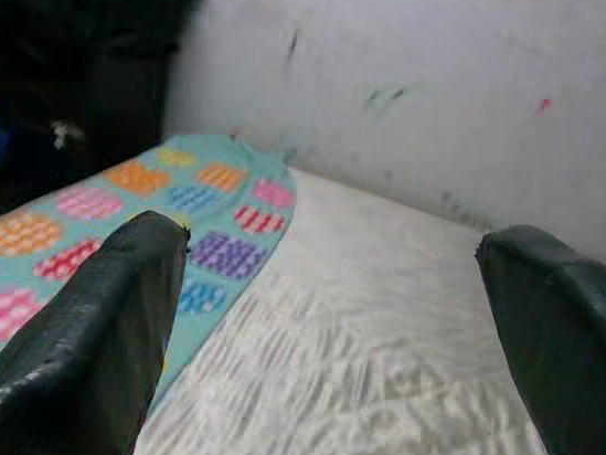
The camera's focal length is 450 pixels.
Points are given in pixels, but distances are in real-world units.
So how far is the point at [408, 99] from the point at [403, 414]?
0.931 meters
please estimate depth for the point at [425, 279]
1.005 meters
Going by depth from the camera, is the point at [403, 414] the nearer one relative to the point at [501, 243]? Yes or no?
no
